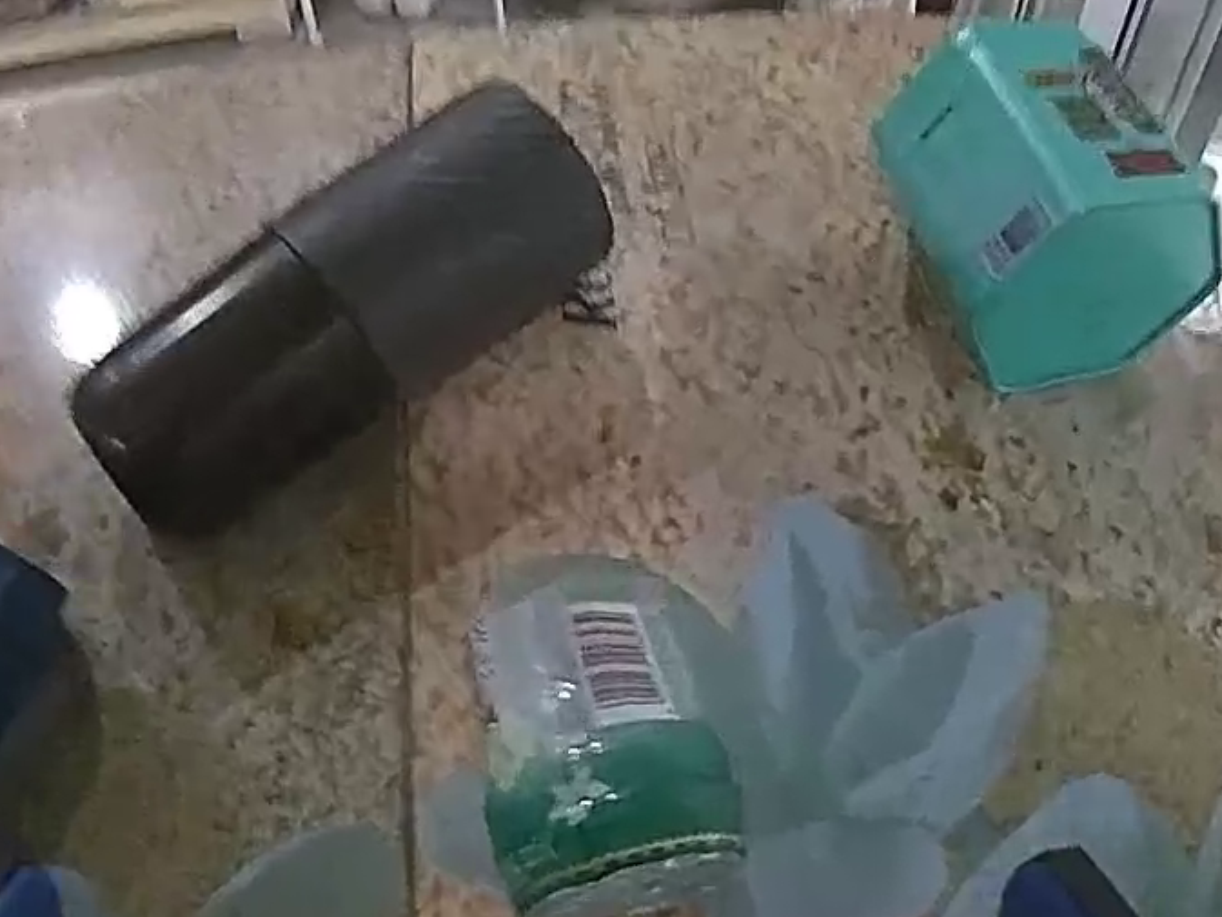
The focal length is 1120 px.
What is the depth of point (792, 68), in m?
0.46
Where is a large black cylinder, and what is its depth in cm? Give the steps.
Location: (460, 231)
Edges: (106, 465), (579, 154)
Size in pixels = sqrt((579 - 106)^2 + (465 - 154)^2) = 566 px
Real size ≈ 17.6 cm
Distance = focal length * real size / size in pixels = 1120 * 17.6 / 566 = 34.8 cm
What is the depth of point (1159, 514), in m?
0.35
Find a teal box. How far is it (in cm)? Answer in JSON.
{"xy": [1055, 215], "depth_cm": 29.7}
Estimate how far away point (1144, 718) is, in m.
0.32
